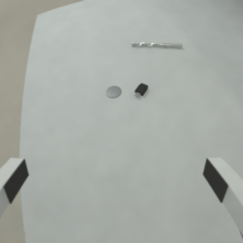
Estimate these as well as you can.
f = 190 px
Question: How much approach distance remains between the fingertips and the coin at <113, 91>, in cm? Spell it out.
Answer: Twenty-one centimetres

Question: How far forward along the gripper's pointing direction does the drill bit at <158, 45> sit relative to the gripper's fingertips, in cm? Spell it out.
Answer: Twenty-eight centimetres

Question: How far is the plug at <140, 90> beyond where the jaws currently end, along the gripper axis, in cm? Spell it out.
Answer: Nineteen centimetres

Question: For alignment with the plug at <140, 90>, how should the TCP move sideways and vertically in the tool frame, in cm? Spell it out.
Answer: Four centimetres right and one centimetre up

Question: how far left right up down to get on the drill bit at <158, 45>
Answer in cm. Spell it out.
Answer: Eight centimetres right and eight centimetres up

